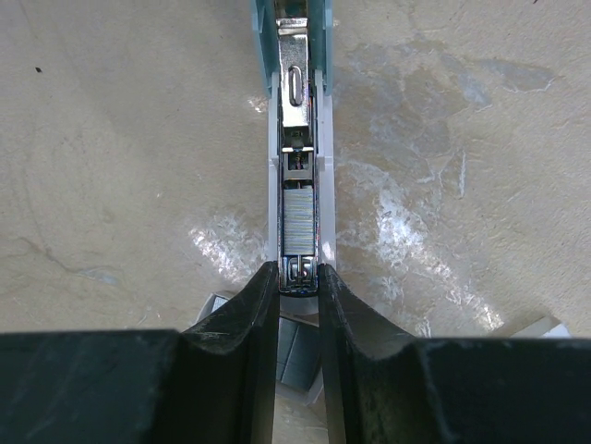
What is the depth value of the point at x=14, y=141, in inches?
8 inches or so.

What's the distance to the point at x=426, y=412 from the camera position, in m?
Approximately 0.03 metres.

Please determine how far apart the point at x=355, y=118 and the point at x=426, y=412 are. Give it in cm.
My estimate is 16 centimetres.

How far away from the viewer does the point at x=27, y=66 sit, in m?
Roughly 0.21 metres from the viewpoint.

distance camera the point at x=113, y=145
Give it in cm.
19 centimetres.

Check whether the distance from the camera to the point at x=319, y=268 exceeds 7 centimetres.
yep

